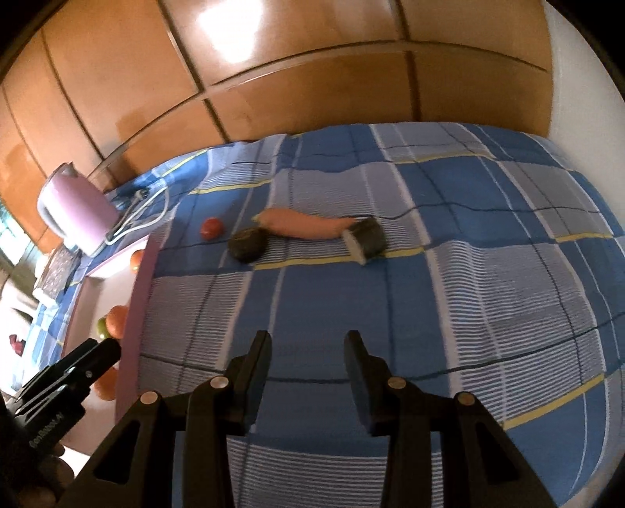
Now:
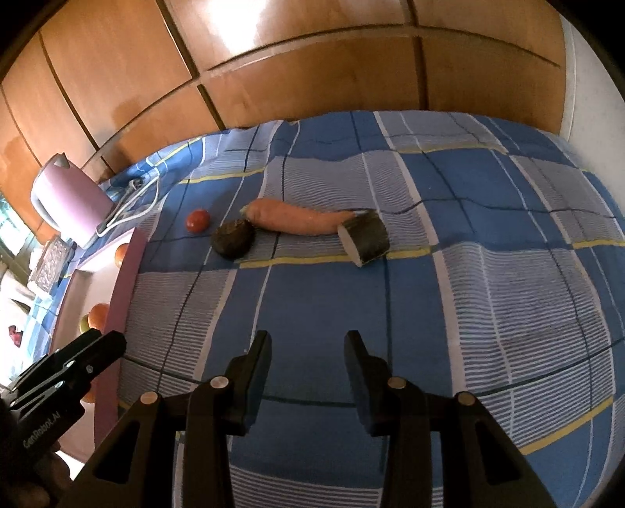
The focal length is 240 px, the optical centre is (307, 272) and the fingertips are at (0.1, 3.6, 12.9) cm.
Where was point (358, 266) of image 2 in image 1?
[361, 264]
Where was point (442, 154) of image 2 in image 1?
[434, 163]
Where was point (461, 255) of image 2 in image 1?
[451, 251]
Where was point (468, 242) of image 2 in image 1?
[456, 241]
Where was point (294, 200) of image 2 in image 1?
[301, 209]
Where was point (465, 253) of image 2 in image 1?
[454, 249]
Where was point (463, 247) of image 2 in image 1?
[452, 244]
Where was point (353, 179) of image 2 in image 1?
[353, 188]
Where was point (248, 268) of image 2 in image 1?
[262, 270]
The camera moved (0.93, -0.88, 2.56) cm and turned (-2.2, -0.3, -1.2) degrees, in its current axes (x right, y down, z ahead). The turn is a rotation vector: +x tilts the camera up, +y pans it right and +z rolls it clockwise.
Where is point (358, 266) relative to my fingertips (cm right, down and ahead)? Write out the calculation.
Match in image 1: (361, 264)
Lens distortion: small
With the camera's turn undone = (361, 264) rotated by (2.2, 0.3, 1.2) degrees = (363, 256)
Disparity in y = 256 − 266 = -10 px
Pixels from centre = 256 − 272 = -16 px
Depth = (focal length × move down − pixels from centre × move ahead) ÷ disparity = (240 × (-0.88) − (-16) × 2.56) ÷ (-10) = (-211.2 − (-40.96)) ÷ (-10) = -170.24 ÷ (-10) = 17.0 cm
Right of the camera = (x − centre x) × depth ÷ focal length = (358 − 307) × 17.0 ÷ 240 = 3.6 cm
Down from the camera = (y − centre y) × depth ÷ focal length = (266 − 272) × 17.0 ÷ 240 = -0.4 cm
From the fingertips = (right, down, depth) − fingertips = (3.6, -0.4, 17.0) − (0.1, 3.6, 12.9) = (3.5, -4.0, 4.1) cm
Would the fingertips close on that exact spot? no
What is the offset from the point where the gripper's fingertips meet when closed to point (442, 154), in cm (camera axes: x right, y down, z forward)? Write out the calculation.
Match in image 1: (434, 163)
Lens distortion: too large to triangulate
Depth ≈ 22.2 cm
Right of the camera ≈ 15.7 cm
Down from the camera ≈ -13.8 cm
From the fingertips = (right, down, depth) − fingertips = (15.7, -13.8, 22.2) − (0.1, 3.6, 12.9) = (15.6, -17.4, 9.3) cm
Would the fingertips close on that exact spot? no
